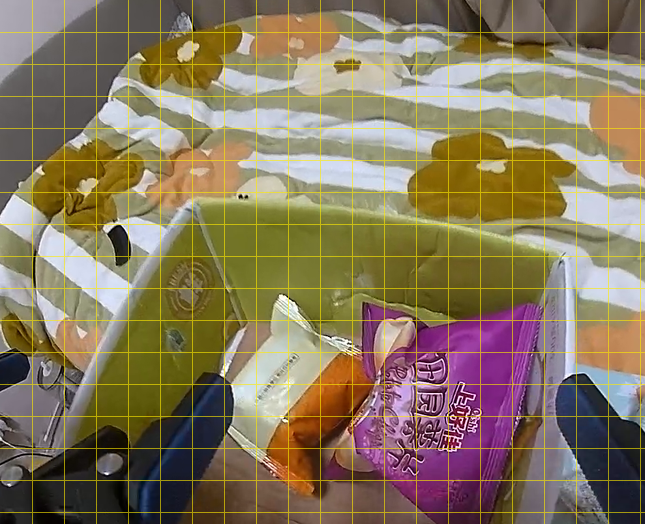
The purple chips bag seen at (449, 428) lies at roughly 17.7cm from the camera.
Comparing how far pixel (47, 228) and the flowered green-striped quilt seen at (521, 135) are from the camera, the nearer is the flowered green-striped quilt seen at (521, 135).
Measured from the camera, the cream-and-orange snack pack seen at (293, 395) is 23.3cm away.
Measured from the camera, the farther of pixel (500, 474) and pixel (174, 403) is pixel (174, 403).
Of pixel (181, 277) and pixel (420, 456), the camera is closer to pixel (420, 456).
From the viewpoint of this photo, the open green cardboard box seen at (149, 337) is 24.9cm away.
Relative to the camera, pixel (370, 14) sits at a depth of 100.0cm.
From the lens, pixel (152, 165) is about 81.6cm away.
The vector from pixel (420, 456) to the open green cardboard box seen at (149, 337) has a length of 18.5cm.
